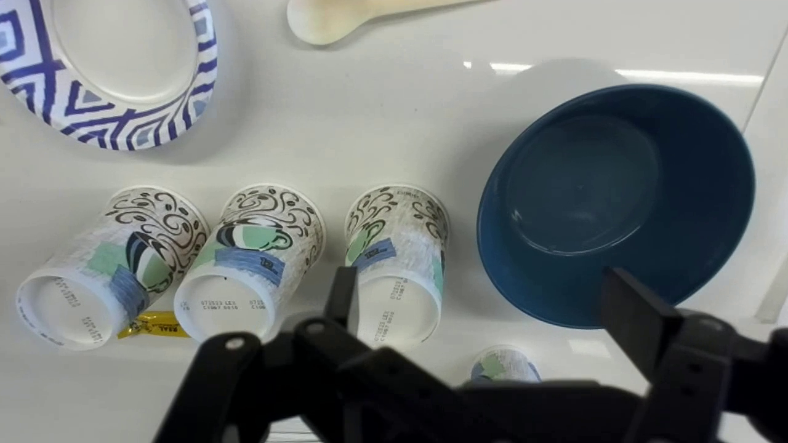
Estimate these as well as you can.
Laying a cloth over one half of the frame, right or left, which half leaves the paper cup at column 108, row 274 covered?
Answer:
left
Before grasping, the arm should get the paper cup into the image centre. Should the camera yaw right or left?
Answer:
left
If they were matching objects, which would take up more pixels in this wrist-camera shot, the paper cup or the yellow packet at column 157, row 322?
Answer:
the paper cup
When painting this scene from back to front, would the paper cup be painted after the yellow packet at column 157, row 322?
Answer:
yes
